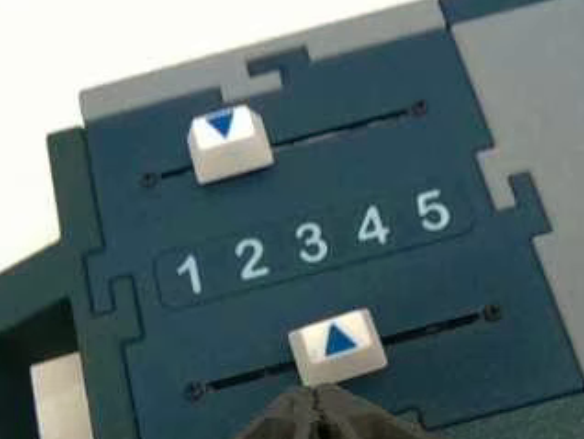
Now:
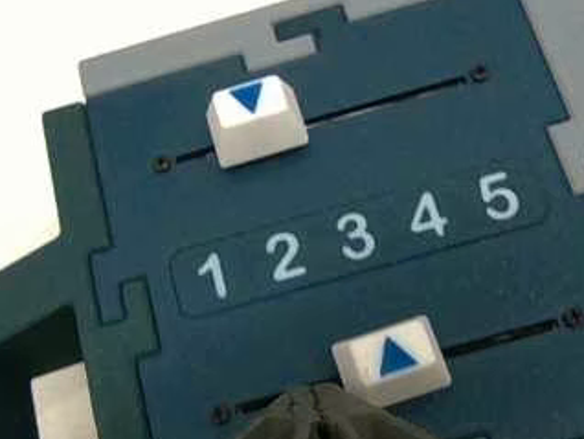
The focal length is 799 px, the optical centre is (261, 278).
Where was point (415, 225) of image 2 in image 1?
[362, 233]
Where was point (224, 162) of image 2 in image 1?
[202, 179]
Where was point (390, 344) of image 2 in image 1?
[334, 330]
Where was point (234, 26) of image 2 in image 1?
[212, 63]
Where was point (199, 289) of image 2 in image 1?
[178, 285]
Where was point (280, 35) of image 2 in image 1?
[252, 72]
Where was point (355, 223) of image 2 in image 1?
[311, 231]
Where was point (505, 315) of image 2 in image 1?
[436, 309]
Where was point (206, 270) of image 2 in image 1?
[184, 270]
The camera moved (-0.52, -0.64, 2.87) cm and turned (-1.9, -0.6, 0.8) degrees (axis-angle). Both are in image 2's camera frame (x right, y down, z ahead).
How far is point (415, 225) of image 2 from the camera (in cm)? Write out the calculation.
Match in image 1: (362, 233)
Lens distortion: small
With the camera's turn undone = (362, 233) rotated by (1.9, 0.6, -0.8) degrees = (370, 205)
Parallax in x = 370 - 415 = -45 px
Pixels from centre = 370 - 261 = 109 px
Depth = (focal length * move right - pixels from centre * move ahead) / parallax = (799 * (-0.52) - 109 * 2.87) / (-45) = (-415.48 - 312.83) / (-45) = -728.31 / (-45) = 16.2 cm
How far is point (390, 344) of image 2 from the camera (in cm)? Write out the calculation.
Match in image 1: (334, 330)
Lens distortion: small
With the camera's turn undone = (334, 330) rotated by (1.9, 0.6, -0.8) degrees = (343, 302)
Parallax in x = 343 - 390 = -47 px
Pixels from centre = 343 - 261 = 82 px
Depth = (focal length * move right - pixels from centre * move ahead) / parallax = (799 * (-0.52) - 82 * 2.87) / (-47) = (-415.48 - 235.34) / (-47) = -650.82 / (-47) = 13.8 cm
